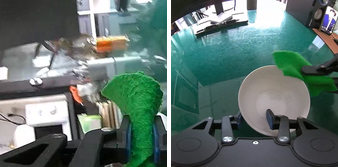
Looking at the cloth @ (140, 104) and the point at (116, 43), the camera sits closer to the cloth @ (140, 104).
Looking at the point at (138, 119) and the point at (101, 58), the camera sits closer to the point at (138, 119).
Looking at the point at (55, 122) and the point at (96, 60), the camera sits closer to the point at (96, 60).
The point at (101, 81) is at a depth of 79.1 centimetres.
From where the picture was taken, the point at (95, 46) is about 82.0 centimetres away.
